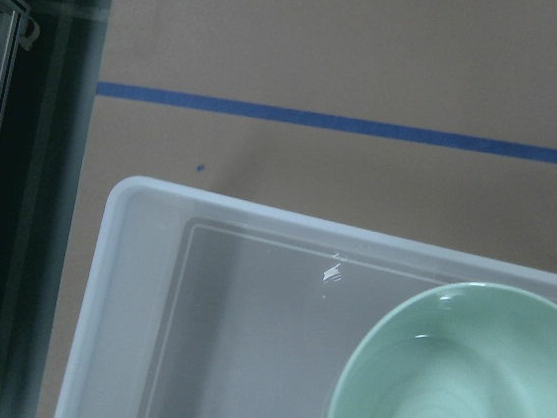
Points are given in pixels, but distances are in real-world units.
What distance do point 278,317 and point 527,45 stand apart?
238 millimetres

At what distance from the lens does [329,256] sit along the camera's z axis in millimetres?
293

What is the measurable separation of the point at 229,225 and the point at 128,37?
144mm

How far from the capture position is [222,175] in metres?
0.301

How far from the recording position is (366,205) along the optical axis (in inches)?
11.57

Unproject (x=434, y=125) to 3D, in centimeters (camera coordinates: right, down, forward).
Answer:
(10.0, -5.4, 29.5)

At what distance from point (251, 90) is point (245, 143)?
0.115ft

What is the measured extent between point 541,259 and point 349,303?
12.4 centimetres

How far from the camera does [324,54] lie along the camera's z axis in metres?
0.302

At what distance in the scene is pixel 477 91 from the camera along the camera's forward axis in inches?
11.61

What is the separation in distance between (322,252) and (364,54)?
13.1 centimetres

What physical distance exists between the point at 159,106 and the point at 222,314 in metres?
0.142

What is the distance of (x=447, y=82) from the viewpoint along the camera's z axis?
29.6 cm

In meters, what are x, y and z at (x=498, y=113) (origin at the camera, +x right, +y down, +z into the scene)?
(0.141, -0.061, 0.293)

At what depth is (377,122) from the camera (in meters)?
0.297

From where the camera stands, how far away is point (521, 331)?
197 millimetres

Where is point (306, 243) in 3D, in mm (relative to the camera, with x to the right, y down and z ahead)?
(18, 22, 294)

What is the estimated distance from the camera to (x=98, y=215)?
305 millimetres
